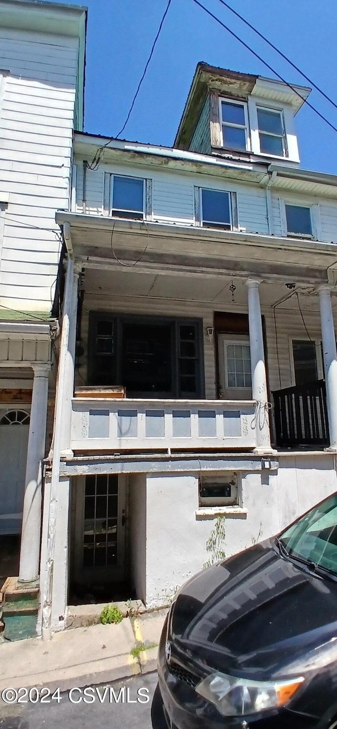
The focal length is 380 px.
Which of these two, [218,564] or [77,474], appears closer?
[218,564]

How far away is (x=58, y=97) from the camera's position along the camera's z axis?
26.6 ft

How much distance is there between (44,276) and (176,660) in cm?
639

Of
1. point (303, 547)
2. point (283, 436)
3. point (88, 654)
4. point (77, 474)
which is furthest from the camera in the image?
point (283, 436)

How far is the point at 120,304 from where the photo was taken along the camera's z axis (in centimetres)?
803

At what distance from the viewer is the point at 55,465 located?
5090 mm

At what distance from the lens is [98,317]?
7.84 m

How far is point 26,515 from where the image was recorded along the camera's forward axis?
17.8 feet

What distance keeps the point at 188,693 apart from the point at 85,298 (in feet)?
22.1

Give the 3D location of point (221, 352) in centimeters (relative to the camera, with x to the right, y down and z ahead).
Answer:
(124, -29, 873)

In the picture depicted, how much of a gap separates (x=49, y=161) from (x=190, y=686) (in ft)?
28.0

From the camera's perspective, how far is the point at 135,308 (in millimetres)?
8078

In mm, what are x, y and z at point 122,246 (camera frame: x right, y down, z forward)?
(-734, -1904, 6051)

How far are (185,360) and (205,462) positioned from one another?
9.64 ft

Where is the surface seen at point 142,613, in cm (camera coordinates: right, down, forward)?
(-35, 333, 503)

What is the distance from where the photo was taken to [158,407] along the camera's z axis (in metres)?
5.85

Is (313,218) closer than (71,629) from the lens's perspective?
No

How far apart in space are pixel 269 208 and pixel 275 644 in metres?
8.87

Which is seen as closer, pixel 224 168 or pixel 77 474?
pixel 77 474

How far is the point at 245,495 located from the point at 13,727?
3.75 m

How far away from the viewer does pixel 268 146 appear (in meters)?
9.85

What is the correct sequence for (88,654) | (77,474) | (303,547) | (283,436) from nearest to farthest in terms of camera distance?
(303,547) < (88,654) < (77,474) < (283,436)

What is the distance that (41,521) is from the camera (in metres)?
5.63
